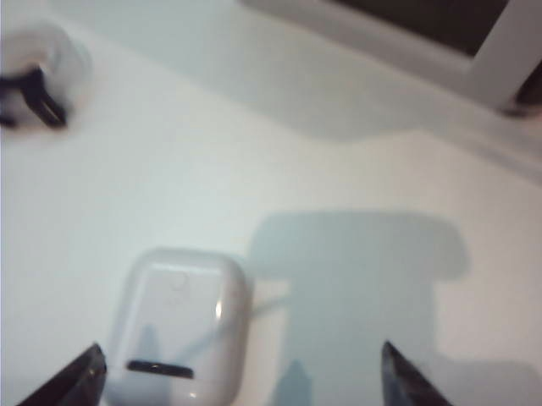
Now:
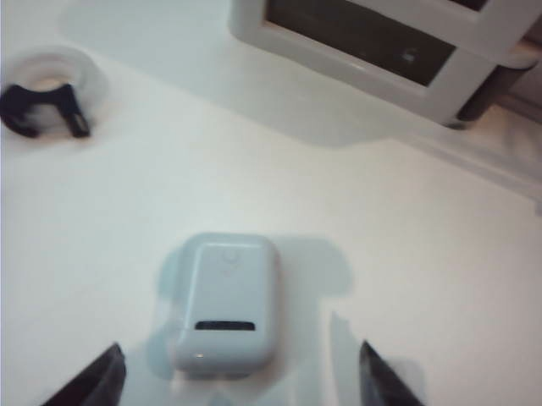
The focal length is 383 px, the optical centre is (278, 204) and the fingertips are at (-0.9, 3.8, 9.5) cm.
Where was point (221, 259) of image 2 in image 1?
[168, 287]
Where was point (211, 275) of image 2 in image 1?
[153, 304]
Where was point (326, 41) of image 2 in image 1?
[348, 3]
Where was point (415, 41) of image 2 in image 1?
out of view
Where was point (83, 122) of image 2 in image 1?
[54, 110]
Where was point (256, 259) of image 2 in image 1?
[206, 288]
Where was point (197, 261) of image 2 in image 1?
[140, 288]
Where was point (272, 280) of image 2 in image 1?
[223, 316]
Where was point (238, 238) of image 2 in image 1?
[194, 259]
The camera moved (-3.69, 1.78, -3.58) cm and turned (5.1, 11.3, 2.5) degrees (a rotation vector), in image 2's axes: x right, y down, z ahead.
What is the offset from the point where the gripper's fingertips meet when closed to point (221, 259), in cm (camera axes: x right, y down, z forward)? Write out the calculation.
Same point in image 1: (168, 287)
Lens distortion: small
Without the rotation = (168, 287) rotated by (-5.1, -11.3, -2.5) degrees = (81, 339)
Disparity in x = 81 - 221 = -140 px
Pixels from centre = 81 - 278 = -197 px
Depth = (focal length * move right - pixels from centre * move ahead) / disparity = (383 * (-3.69) - (-197) * (-3.58)) / (-140) = (-1413.27 - 705.26) / (-140) = -2118.53 / (-140) = 15.1 cm
Right of the camera = (x - centre x) * depth / focal length = (221 - 278) * 15.1 / 383 = -2.2 cm
Down from the camera = (y - centre y) * depth / focal length = (259 - 204) * 15.1 / 383 = 2.2 cm
Offset = (right, down, depth) - fingertips = (-2.2, 2.2, 15.1) - (-0.9, 3.8, 9.5) = (-1.3, -1.6, 5.6) cm
Is that point where the fingertips would close? no
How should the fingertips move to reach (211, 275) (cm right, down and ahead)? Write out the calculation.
Same point in image 1: (153, 304)
Lens distortion: small
Without the rotation = (153, 304) rotated by (-5.1, -11.3, -2.5) degrees = (63, 360)
Disparity in x = 63 - 211 = -148 px
Pixels from centre = 63 - 278 = -215 px
Depth = (focal length * move right - pixels from centre * move ahead) / disparity = (383 * (-3.69) - (-215) * (-3.58)) / (-148) = (-1413.27 - 769.7) / (-148) = -2182.97 / (-148) = 14.7 cm
Right of the camera = (x - centre x) * depth / focal length = (211 - 278) * 14.7 / 383 = -2.6 cm
Down from the camera = (y - centre y) * depth / focal length = (275 - 204) * 14.7 / 383 = 2.7 cm
Offset = (right, down, depth) - fingertips = (-2.6, 2.7, 14.7) - (-0.9, 3.8, 9.5) = (-1.7, -1.1, 5.2) cm
Is that point where the fingertips would close? no
